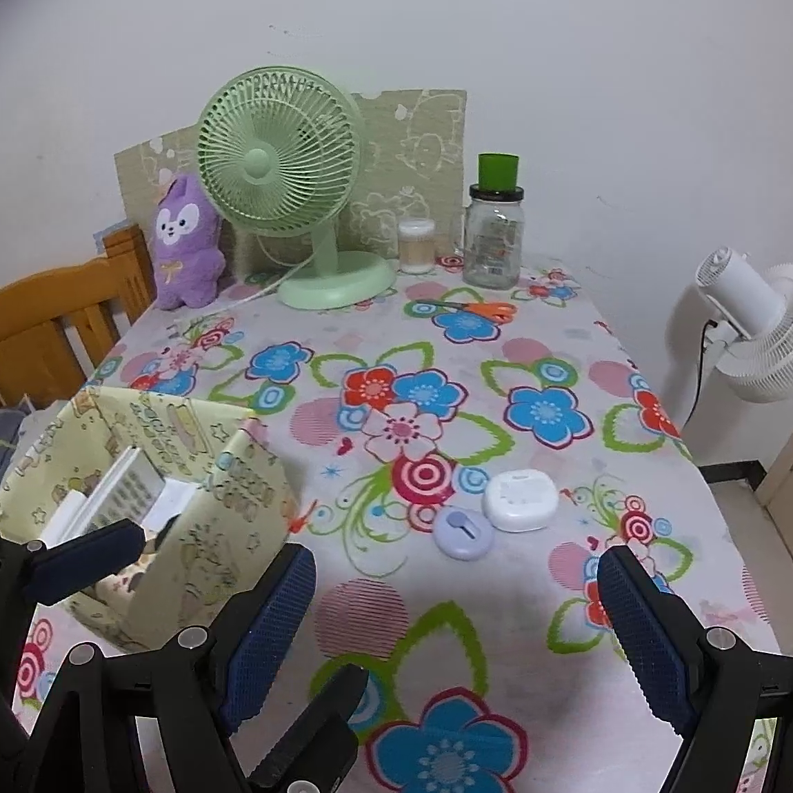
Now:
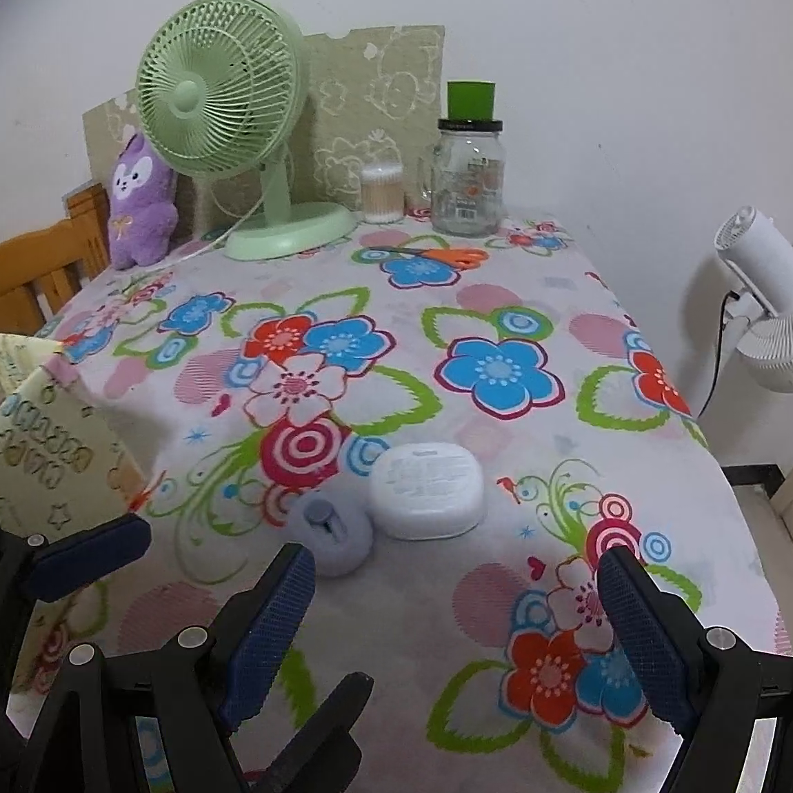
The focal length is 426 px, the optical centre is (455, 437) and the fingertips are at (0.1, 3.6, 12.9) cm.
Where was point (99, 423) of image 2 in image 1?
[279, 468]
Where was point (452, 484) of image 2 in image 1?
[541, 496]
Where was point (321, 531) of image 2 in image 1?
[461, 531]
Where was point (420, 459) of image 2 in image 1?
[519, 481]
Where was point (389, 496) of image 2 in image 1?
[503, 506]
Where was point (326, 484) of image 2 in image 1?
[450, 501]
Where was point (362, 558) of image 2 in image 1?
[488, 546]
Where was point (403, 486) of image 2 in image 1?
[512, 499]
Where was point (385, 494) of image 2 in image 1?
[500, 505]
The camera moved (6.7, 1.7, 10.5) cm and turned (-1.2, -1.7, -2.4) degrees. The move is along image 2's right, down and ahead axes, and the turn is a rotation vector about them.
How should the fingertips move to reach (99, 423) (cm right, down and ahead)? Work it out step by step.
Match in image 1: (279, 468)
Lens distortion: too large to triangulate
Depth by eye ≈ 15.2 cm
Right of the camera ≈ -17.2 cm
Down from the camera ≈ -0.7 cm
Offset = (right, down, depth) − fingertips = (-17.2, -0.7, 15.2) − (0.1, 3.6, 12.9) = (-17.3, -4.3, 2.3) cm
Would the fingertips close on that exact spot? no
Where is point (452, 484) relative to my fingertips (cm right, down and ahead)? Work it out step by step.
Match in image 1: (541, 496)
Lens distortion: small
Corrected for the turn = (541, 496) rotated by (1.2, 1.7, 2.4) degrees = (552, 491)
Disparity in x = 552 − 452 = 100 px
Pixels from centre = 552 − 455 = 97 px
Depth = (focal length × move right − pixels from centre × move ahead) / disparity = (426 × 6.7 − 97 × 10.5) / 100 = (2854.2 − 1018.5) / 100 = 1835.7 / 100 = 18.4 cm
Right of the camera = (x − centre x) × depth / focal length = (452 − 455) × 18.4 / 426 = -0.1 cm
Down from the camera = (y − centre y) × depth / focal length = (484 − 437) × 18.4 / 426 = 2.0 cm
Offset = (right, down, depth) − fingertips = (-0.1, 2.0, 18.4) − (0.1, 3.6, 12.9) = (-0.2, -1.6, 5.5) cm
Would the fingertips close on that exact spot? no
